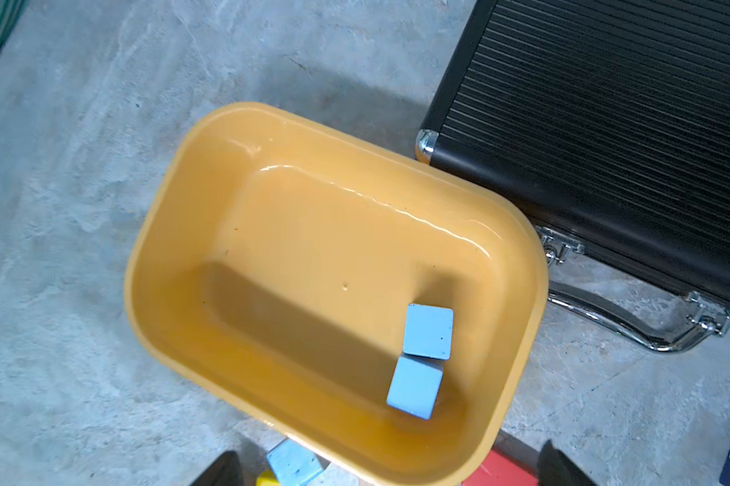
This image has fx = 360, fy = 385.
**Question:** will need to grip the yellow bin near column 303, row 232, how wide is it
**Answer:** About 16.2 cm.

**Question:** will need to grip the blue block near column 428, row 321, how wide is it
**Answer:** About 2.9 cm.

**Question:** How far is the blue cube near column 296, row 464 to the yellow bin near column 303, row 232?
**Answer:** Somewhere around 15.3 cm.

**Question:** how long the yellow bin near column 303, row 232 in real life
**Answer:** It comes to about 24.4 cm.

